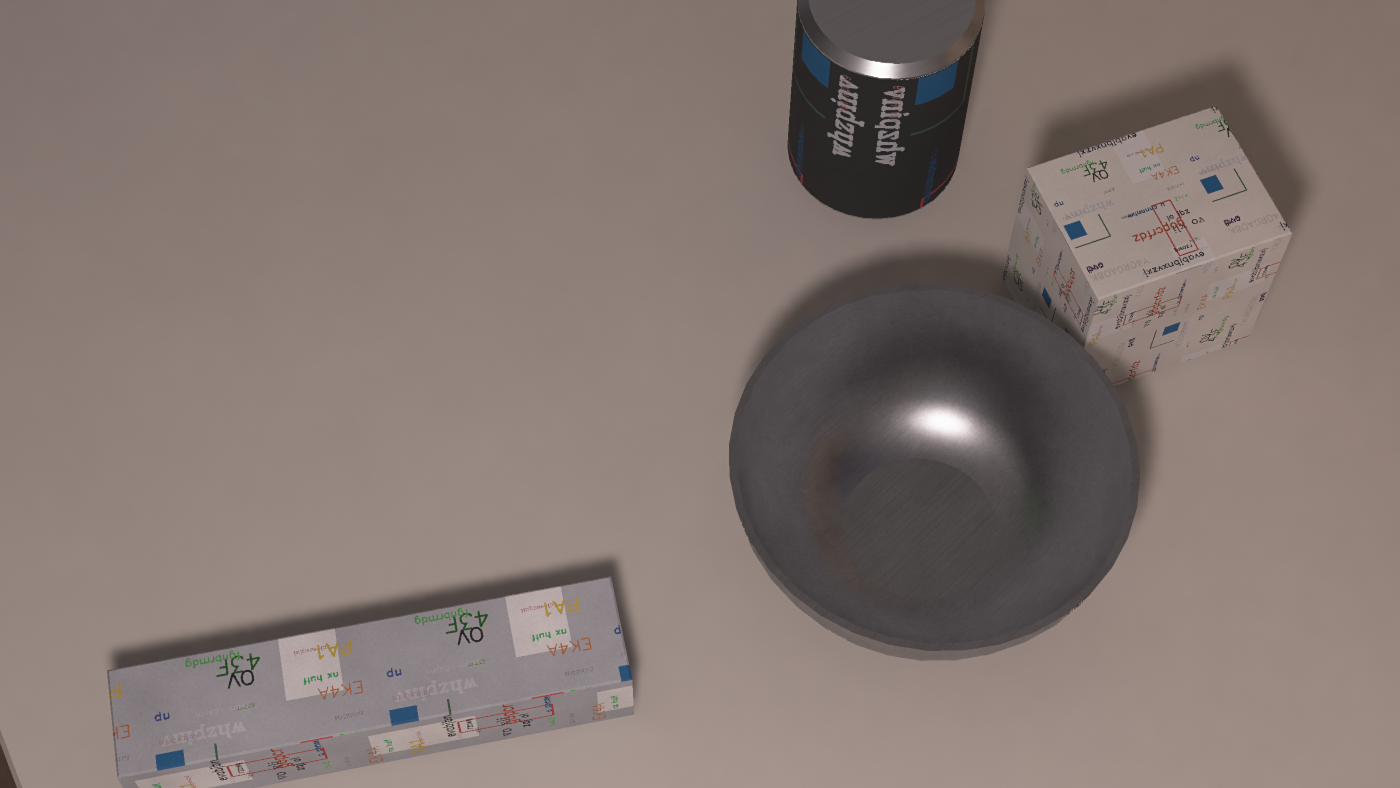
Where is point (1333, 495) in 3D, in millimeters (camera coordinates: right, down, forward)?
(255, 41, 963)

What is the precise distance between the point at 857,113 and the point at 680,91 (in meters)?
0.125

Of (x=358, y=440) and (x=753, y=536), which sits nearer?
(x=753, y=536)

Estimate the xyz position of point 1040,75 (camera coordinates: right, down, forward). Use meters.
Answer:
(0.151, -0.141, 1.059)

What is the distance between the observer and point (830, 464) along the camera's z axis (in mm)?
959

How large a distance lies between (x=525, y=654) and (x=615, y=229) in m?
0.215

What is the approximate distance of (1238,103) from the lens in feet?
3.453

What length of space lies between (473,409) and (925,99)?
0.222 metres

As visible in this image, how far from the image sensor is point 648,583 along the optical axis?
0.943 metres

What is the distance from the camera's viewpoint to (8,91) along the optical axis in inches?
41.40

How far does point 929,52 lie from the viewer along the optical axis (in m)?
0.929

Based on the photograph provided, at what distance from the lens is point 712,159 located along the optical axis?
1.037 m

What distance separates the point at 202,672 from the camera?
884mm

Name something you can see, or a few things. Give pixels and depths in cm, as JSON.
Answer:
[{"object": "bowl", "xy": [933, 471], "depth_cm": 96.2}]

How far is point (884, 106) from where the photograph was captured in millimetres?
945

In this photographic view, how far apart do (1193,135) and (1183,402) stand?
0.112 meters

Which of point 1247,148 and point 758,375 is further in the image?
point 1247,148

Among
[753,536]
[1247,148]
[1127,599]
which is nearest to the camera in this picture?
[753,536]
